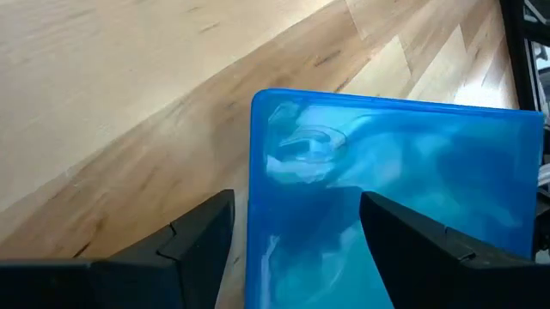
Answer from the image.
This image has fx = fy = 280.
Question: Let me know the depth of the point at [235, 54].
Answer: 0.115 metres

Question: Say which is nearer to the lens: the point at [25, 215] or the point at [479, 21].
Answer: the point at [25, 215]

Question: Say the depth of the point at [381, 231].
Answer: 0.089 metres

